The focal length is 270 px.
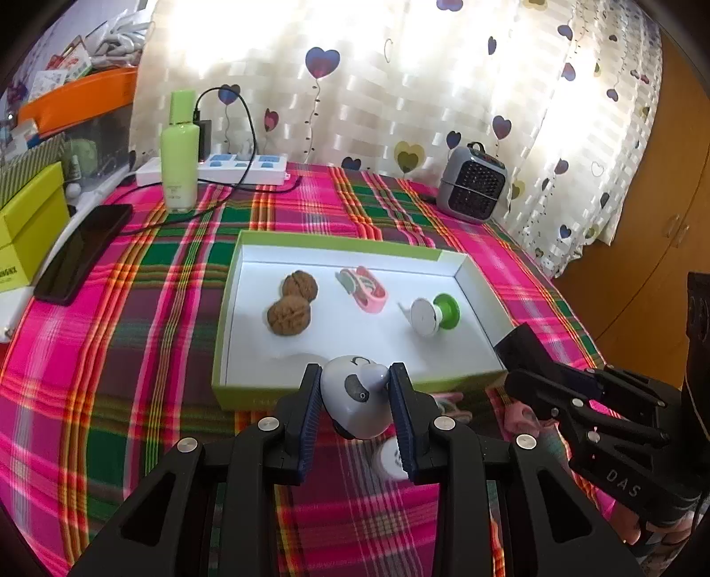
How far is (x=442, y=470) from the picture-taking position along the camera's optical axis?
63 mm

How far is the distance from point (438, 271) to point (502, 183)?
0.27 meters

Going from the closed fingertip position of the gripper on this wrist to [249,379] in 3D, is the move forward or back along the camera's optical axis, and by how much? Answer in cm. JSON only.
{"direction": "forward", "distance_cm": 3.5}

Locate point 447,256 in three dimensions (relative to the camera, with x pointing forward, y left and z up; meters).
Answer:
(0.282, -0.100, 0.049)

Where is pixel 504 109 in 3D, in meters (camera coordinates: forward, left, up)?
(0.476, -0.371, 0.477)

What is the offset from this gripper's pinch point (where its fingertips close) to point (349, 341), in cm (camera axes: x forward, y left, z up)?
(7.9, 0.4, 0.4)

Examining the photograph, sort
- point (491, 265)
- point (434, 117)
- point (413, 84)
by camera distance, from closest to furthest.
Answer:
point (491, 265) → point (413, 84) → point (434, 117)

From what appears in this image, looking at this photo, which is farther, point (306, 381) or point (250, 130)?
point (250, 130)

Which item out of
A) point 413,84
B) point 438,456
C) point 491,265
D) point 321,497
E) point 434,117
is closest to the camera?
point 438,456

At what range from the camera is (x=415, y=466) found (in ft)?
0.21

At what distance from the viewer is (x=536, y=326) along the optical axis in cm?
28.8

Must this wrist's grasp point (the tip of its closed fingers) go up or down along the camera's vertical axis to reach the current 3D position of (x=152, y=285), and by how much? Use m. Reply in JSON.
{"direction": "up", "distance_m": 0.050}

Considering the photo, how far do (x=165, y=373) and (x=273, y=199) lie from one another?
0.26 m

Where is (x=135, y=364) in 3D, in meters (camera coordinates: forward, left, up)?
(0.145, 0.156, -0.045)

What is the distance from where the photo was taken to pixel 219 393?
12.8cm

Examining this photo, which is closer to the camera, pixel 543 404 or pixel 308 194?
pixel 543 404

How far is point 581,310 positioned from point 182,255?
3.908ft

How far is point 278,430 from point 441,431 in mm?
49

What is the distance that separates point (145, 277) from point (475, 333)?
0.32 metres

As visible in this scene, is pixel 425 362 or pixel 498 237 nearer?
pixel 425 362

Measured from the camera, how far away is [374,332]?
222 mm

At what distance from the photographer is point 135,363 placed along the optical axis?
0.14m

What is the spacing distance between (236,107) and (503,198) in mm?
651

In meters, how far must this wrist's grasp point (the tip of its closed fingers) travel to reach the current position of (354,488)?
0.08

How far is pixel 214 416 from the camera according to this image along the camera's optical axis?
0.467 feet

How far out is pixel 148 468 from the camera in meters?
0.10

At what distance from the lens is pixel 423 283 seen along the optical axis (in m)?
0.28
